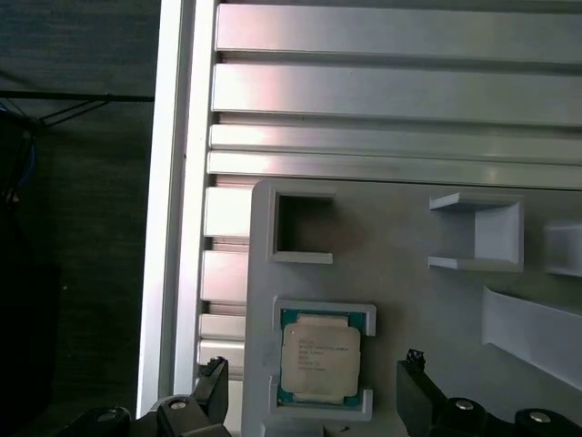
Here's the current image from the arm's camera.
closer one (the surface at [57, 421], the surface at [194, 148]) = the surface at [194, 148]
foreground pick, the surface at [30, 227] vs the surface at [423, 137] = the surface at [423, 137]
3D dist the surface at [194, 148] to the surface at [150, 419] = 16.6 cm
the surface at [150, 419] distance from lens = 9.9 cm
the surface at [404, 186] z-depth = 21.8 cm
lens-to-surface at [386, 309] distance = 21.5 cm
